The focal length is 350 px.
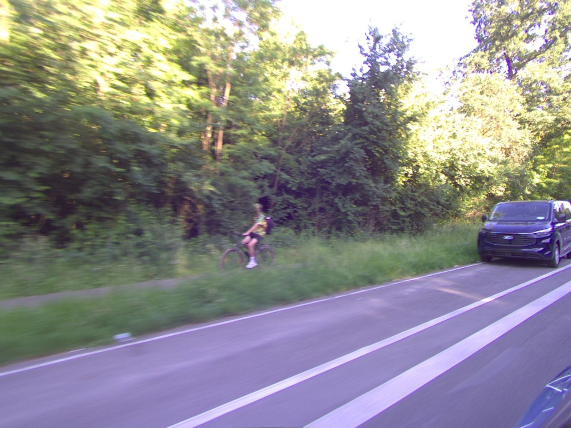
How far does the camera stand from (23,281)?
689 centimetres

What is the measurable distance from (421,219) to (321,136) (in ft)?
32.1

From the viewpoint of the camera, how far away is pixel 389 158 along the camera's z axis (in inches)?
581

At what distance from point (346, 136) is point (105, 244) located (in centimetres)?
897

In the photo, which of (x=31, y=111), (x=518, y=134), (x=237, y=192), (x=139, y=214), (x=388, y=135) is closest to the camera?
(x=31, y=111)

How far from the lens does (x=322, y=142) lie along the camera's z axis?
605 inches

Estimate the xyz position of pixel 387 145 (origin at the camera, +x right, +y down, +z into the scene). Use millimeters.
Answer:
(4296, -2800, 15088)

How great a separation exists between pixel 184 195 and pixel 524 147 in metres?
26.6

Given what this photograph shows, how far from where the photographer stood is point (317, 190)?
52.5 ft

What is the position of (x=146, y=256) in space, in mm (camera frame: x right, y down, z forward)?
(-3443, 1012, 8666)

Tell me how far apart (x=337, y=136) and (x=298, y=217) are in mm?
3779

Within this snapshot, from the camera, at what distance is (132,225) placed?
9.31m

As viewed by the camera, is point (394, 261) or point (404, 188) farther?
point (404, 188)

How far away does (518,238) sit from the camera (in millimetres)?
10452

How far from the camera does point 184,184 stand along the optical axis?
10.1 meters

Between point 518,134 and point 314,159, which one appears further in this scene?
point 518,134

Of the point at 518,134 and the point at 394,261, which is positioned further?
the point at 518,134

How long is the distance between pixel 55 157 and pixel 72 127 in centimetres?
133

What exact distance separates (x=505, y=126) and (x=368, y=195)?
1754 cm

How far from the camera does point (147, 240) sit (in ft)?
29.3

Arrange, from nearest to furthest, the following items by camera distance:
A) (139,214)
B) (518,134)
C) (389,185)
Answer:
(139,214), (389,185), (518,134)

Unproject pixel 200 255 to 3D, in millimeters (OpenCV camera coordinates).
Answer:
(-2457, 1148, 10090)

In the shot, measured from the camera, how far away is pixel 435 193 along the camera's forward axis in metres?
20.5
